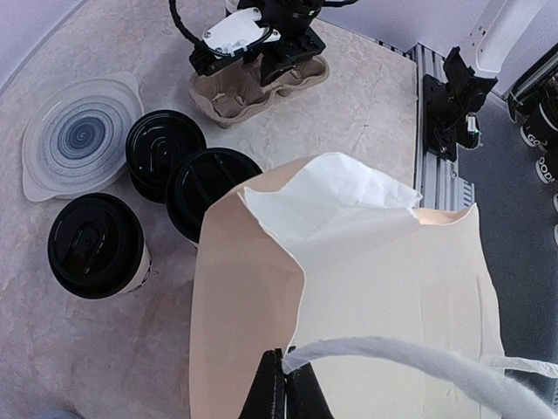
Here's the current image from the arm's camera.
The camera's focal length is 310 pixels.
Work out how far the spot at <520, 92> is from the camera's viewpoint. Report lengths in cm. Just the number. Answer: 56.2
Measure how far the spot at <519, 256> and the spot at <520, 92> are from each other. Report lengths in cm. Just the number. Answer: 41.9
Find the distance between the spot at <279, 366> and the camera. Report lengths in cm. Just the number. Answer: 8.4
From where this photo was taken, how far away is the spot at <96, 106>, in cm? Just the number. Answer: 36.7
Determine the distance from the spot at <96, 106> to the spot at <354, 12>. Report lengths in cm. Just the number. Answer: 55.6
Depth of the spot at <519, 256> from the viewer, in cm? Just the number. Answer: 44.9
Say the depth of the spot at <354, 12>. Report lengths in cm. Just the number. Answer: 57.5
